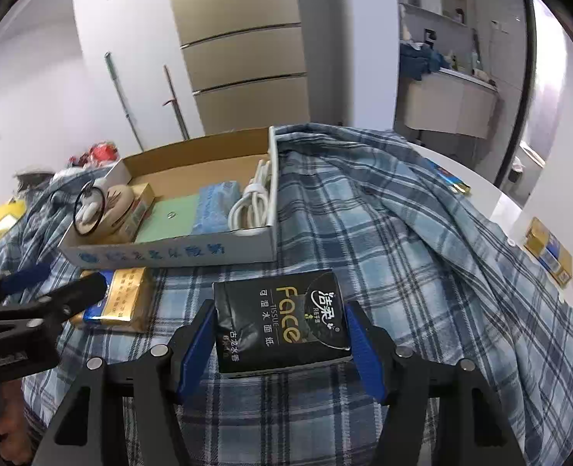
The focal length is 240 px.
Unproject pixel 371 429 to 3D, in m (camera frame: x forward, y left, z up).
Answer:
(0.095, -0.050, -0.112)

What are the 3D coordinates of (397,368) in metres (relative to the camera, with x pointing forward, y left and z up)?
(0.064, -0.038, -0.045)

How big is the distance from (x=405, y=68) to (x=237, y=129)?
93.5 centimetres

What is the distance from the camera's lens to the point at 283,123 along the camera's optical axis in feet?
3.445

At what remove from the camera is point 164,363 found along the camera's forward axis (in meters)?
0.062

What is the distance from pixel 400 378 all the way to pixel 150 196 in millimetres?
297

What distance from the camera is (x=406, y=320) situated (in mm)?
140

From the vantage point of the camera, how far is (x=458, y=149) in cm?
162.6

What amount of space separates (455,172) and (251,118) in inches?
38.02

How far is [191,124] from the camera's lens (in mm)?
1352

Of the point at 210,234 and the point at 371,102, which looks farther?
the point at 371,102

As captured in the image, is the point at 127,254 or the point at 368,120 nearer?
the point at 127,254

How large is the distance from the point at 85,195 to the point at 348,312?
10.37 inches

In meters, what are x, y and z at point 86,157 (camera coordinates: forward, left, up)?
(1.960, 2.358, 0.938)

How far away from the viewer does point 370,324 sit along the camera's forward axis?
0.297ft

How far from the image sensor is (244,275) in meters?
0.181

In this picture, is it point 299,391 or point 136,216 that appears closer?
point 299,391

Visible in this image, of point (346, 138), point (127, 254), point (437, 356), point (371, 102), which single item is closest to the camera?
point (437, 356)

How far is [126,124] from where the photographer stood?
4.383ft

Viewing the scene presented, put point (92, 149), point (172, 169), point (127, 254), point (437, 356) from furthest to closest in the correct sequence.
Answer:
point (92, 149)
point (172, 169)
point (127, 254)
point (437, 356)

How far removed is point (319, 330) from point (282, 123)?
110.6 cm

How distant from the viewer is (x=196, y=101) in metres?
0.922
